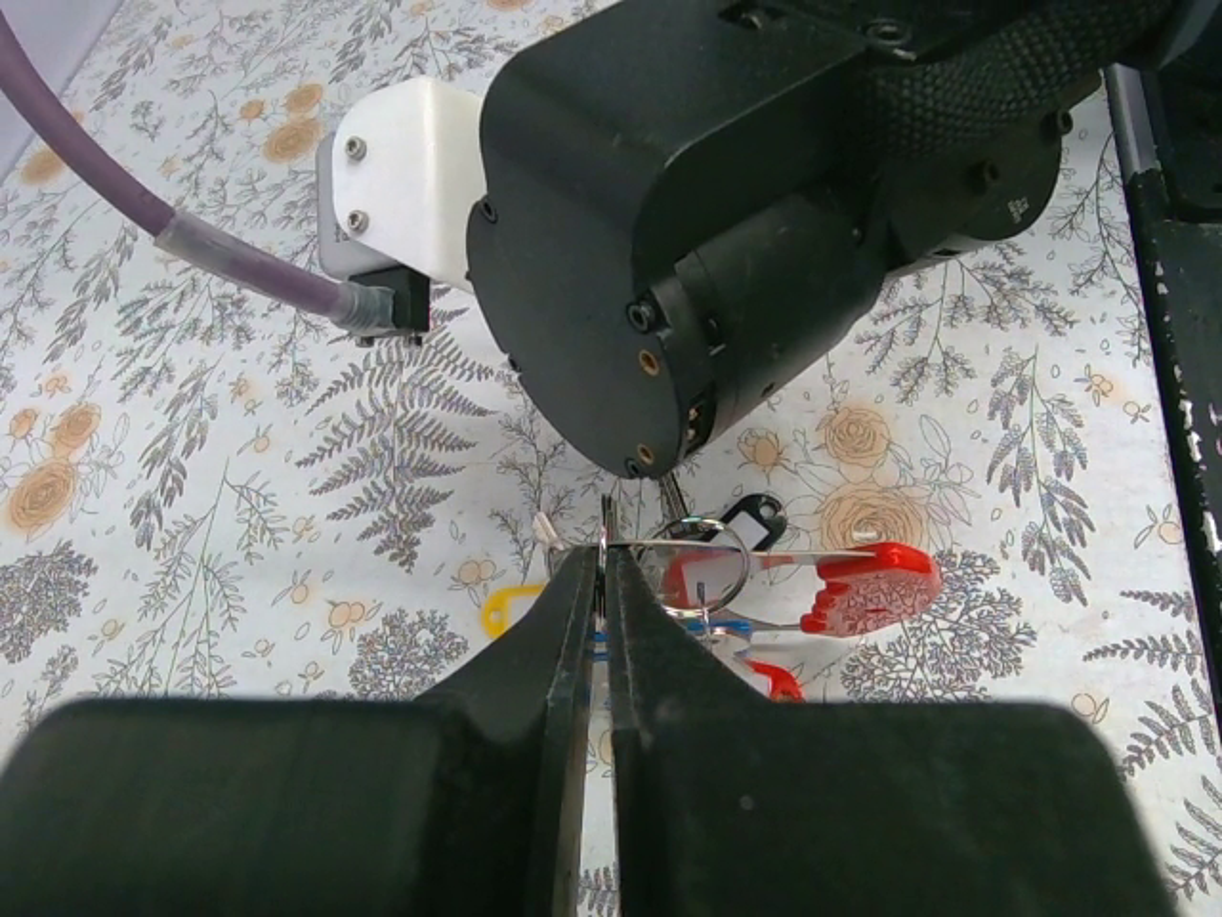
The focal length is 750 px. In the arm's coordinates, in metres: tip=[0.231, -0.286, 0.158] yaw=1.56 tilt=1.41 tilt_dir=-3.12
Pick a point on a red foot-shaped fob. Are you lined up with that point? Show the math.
Red foot-shaped fob: pixel (875, 591)
Spot straight below the gripper: (686, 712)
Error right in the picture ≈ 0.057 m
Error up in the picture ≈ 0.000 m
Picture right, in the arm's axes = (cos(yaw), sin(yaw)) = (cos(1.56), sin(1.56)) = (0.011, 1.000)
Picture up, in the arm's axes = (-sin(yaw), cos(yaw)) = (-1.000, 0.011)
Move = error right × picture right + error up × picture up = 0.057 × (0.011, 1.000) + 0.000 × (-1.000, 0.011) = (0.001, 0.057) m
Goal = tip + move = (0.231, -0.286) + (0.001, 0.057) = (0.232, -0.229) m
Length of the move = √(0.001² + 0.057²) = 0.057 m
Lined up (within 0.02 m)? 0.057 ≥ 0.02, so no
